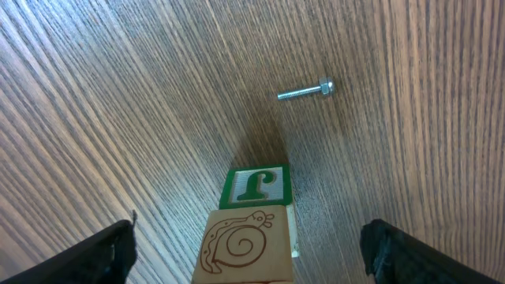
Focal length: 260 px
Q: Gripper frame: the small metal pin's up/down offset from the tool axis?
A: 1.9 inches up
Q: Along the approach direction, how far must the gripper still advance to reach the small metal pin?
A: Roughly 1.1 inches
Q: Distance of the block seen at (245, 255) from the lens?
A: Roughly 3.1 inches
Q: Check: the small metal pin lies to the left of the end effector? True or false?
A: False
